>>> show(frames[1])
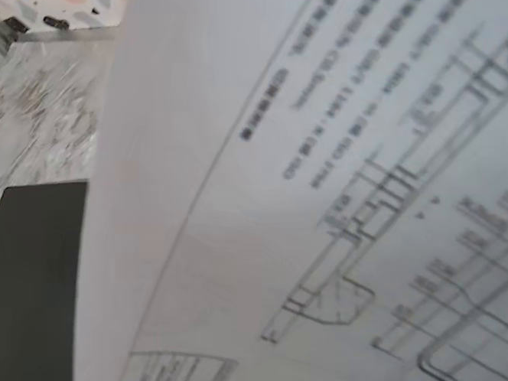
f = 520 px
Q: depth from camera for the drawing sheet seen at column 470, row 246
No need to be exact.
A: 5 inches
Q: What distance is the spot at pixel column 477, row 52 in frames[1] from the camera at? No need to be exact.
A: 4 inches
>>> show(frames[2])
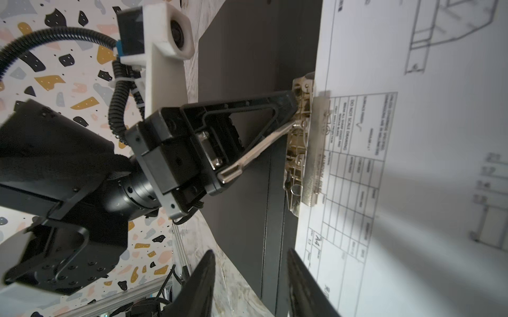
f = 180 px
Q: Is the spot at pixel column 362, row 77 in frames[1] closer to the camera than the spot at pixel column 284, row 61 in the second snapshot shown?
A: Yes
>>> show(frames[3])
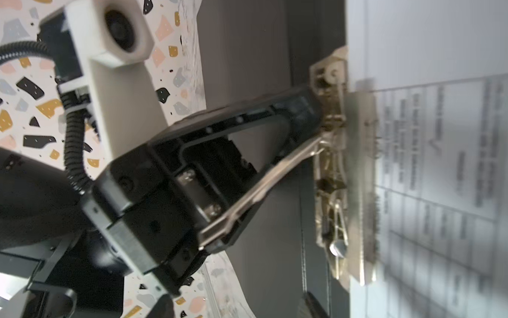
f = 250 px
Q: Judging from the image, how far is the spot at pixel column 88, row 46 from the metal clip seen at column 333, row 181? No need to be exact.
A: 5 inches
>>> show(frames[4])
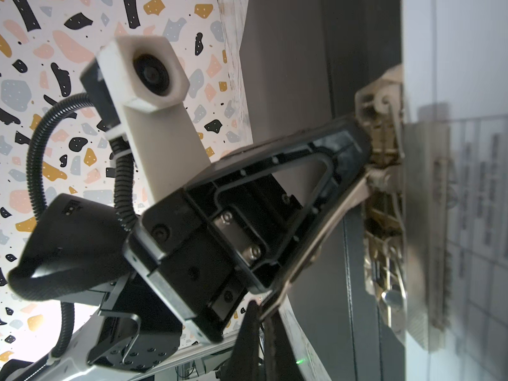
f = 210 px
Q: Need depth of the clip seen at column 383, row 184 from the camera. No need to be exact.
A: 3 inches
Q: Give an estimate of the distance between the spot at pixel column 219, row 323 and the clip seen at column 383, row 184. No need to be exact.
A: 4 inches
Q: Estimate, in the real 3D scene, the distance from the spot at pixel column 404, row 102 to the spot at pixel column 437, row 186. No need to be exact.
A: 1 inch
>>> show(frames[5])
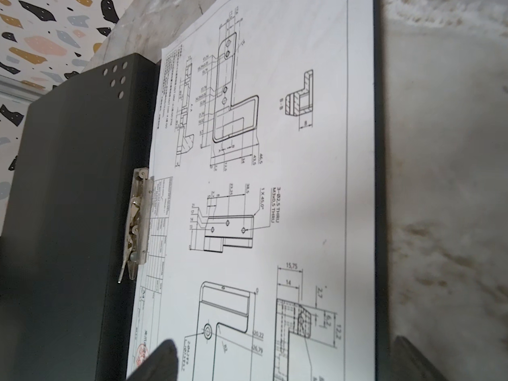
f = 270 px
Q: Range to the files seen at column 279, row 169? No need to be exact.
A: 6 inches
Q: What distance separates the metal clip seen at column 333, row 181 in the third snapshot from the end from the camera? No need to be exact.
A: 4 inches
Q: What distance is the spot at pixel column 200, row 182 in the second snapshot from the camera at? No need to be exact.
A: 5 inches
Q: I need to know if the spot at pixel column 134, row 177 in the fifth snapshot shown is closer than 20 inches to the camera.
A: Yes
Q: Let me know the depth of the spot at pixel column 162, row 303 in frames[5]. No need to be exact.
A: 8 inches
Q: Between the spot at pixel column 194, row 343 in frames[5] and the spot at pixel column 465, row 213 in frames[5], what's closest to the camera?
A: The spot at pixel column 465, row 213 in frames[5]
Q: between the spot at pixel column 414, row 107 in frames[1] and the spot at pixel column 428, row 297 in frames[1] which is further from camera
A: The spot at pixel column 428, row 297 in frames[1]
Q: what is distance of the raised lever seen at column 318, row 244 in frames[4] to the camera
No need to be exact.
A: 3 inches
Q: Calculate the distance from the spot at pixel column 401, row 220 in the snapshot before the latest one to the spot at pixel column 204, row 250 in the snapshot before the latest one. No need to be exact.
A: 3 inches
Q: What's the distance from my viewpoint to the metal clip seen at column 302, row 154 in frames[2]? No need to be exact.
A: 5 inches
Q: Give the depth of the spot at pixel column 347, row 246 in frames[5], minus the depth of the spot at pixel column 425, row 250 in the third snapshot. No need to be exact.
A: 1 inch
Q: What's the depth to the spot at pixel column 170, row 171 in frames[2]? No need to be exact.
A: 4 inches
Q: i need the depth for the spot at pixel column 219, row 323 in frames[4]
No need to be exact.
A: 4 inches
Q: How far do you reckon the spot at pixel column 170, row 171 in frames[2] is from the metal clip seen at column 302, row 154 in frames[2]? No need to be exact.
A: 4 inches
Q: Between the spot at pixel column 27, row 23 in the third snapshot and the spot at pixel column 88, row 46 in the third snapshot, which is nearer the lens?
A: The spot at pixel column 88, row 46 in the third snapshot
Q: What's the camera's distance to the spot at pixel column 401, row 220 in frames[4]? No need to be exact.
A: 3 inches
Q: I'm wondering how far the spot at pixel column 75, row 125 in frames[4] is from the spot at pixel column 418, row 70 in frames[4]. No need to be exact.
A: 25 inches
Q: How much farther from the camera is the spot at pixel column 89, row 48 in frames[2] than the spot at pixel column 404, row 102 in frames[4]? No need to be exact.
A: 14 inches
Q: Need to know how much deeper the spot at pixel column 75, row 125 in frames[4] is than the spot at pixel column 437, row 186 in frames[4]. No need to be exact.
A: 17 inches
